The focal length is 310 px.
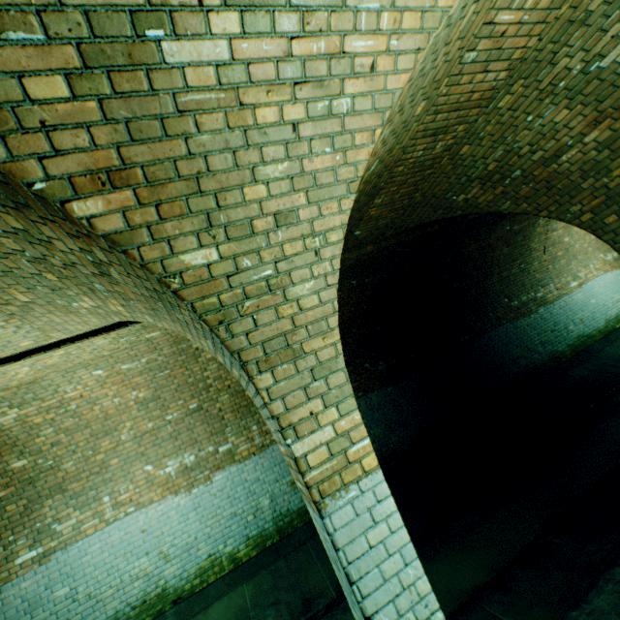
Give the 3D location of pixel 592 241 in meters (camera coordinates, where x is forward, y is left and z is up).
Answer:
(10.83, -9.86, 2.39)

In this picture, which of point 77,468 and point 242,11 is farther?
point 77,468

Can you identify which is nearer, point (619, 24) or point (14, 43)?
point (14, 43)

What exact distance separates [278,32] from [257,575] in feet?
24.1

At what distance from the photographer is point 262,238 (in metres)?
1.91

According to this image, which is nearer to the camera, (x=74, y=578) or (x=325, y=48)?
(x=325, y=48)

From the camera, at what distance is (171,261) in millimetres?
1724

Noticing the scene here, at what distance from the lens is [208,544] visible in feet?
18.7

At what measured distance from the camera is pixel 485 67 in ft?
8.97

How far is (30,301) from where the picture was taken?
2.88 metres

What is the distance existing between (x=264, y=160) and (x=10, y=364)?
13.6 ft

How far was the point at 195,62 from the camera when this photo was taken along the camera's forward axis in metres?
1.43

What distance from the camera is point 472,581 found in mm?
3938

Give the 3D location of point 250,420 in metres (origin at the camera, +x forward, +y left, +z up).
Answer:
(6.52, 1.25, -2.33)

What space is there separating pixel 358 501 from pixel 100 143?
7.76ft

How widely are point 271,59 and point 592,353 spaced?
11.8 metres

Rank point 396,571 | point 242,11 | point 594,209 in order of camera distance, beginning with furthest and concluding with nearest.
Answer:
point 594,209 → point 396,571 → point 242,11

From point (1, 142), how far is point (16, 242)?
94 cm

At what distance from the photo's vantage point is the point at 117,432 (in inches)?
224

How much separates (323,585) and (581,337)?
9.94 m

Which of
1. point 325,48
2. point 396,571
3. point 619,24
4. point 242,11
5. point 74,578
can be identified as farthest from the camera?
point 74,578

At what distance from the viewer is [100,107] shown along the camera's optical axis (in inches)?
53.6

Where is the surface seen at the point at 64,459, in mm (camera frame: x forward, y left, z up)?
(5414, 4289, -2614)
